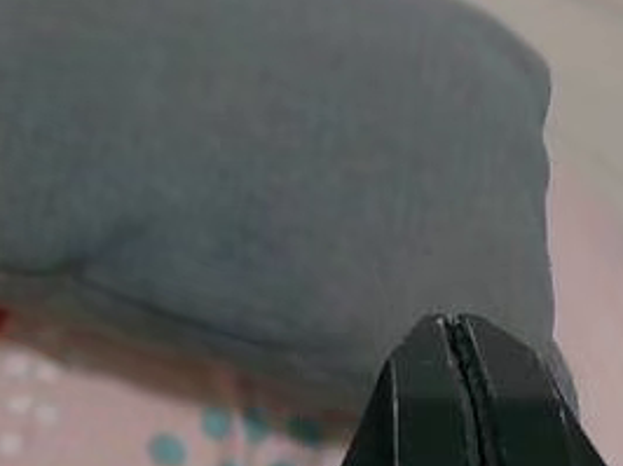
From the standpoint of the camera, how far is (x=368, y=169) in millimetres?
335

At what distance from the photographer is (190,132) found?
327 mm

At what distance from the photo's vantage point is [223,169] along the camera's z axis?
324mm

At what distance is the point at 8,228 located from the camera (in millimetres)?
322

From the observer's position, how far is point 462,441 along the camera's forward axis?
0.265 feet

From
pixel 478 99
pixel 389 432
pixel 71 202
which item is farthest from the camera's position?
pixel 478 99

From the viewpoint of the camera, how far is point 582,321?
0.46 m

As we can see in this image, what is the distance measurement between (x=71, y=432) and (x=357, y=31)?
0.632 feet

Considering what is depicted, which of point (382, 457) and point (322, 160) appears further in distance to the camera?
point (322, 160)

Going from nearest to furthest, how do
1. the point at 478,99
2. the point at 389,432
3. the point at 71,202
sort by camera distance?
the point at 389,432
the point at 71,202
the point at 478,99

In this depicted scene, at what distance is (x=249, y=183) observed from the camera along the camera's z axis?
1.061ft

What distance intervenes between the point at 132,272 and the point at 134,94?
2.40 inches

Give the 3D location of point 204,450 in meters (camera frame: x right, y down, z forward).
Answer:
(-0.042, 0.086, 0.384)

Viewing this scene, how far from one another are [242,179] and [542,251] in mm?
119

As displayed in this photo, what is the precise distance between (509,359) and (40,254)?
10.08 inches

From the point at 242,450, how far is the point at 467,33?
0.685 ft

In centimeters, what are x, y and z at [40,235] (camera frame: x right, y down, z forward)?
(-8.8, 0.0, 32.1)

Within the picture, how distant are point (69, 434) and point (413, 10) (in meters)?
0.23

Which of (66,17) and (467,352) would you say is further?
(66,17)

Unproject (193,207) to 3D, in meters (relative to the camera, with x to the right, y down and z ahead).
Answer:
(-0.039, -0.009, 0.319)

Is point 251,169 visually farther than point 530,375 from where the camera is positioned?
Yes

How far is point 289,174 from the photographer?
327mm

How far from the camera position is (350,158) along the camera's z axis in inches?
13.20
